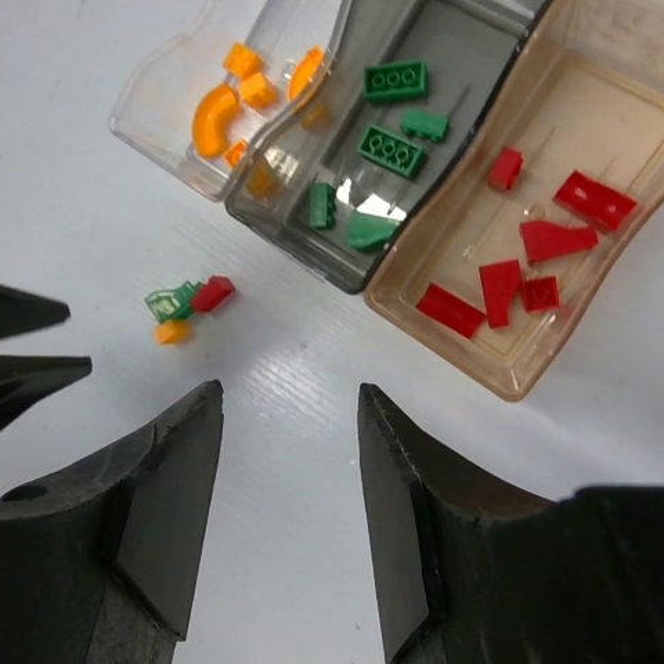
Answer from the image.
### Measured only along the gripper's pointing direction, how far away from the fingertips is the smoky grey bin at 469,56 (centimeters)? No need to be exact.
21 cm along the approach axis.

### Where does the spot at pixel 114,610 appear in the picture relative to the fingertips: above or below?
In the picture, the spot at pixel 114,610 is below the fingertips.

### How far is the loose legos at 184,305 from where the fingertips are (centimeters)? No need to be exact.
The loose legos at 184,305 is 19 cm away.

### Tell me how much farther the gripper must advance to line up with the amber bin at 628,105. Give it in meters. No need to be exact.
Roughly 0.17 m.

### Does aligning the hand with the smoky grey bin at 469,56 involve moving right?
Yes

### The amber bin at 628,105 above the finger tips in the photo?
Yes.

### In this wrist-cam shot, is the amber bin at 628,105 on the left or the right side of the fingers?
Right for the amber bin at 628,105.

